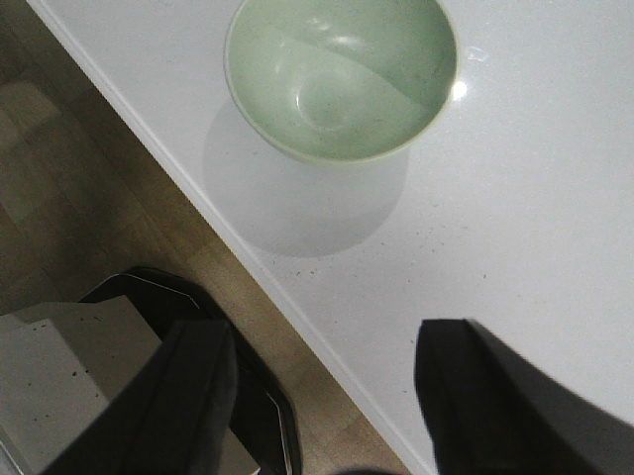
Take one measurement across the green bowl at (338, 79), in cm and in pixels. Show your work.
Actual size ~ 12.2 cm
Edge pixels: (228, 81), (452, 81)
Apparent size = 452 - 228 = 224 px
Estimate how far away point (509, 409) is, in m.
0.085
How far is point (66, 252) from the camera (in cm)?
119.0
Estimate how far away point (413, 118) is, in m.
0.295
